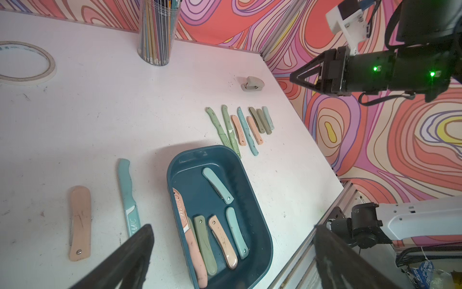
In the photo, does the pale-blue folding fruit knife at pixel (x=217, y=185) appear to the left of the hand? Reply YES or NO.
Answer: YES
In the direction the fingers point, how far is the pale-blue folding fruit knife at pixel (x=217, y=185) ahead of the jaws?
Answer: 8.7 in
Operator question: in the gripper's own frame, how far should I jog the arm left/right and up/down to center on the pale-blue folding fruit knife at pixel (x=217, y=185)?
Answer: left 1.2 in, down 6.2 in
